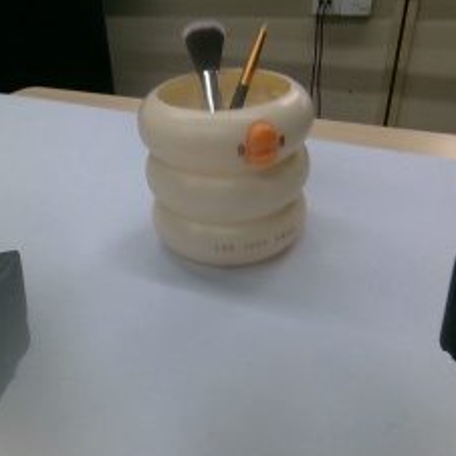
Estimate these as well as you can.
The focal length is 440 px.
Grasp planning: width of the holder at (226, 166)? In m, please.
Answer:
0.097 m
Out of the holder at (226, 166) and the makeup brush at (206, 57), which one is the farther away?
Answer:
the makeup brush
